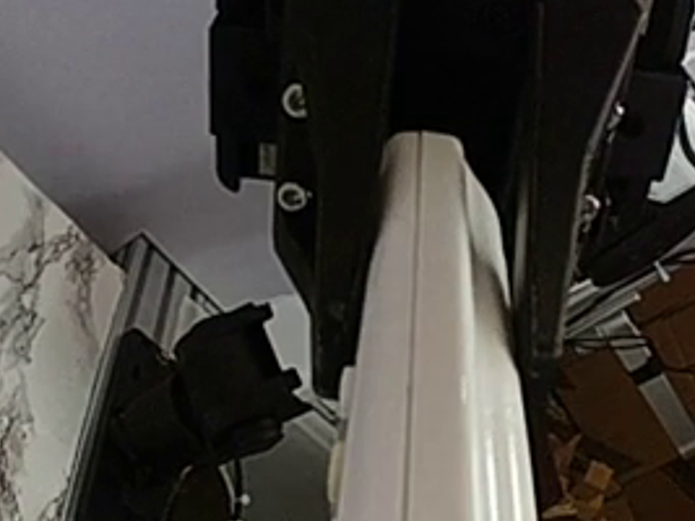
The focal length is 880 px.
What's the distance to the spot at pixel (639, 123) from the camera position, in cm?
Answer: around 19.1 centimeters
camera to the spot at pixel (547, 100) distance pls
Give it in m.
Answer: around 0.136 meters
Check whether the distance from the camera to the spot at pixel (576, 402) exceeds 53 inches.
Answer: yes
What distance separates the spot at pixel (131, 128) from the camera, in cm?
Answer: around 70.3 centimeters
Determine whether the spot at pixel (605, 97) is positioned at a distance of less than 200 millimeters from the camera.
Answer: yes
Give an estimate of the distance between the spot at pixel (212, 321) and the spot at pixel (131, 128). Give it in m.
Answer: around 0.227 meters
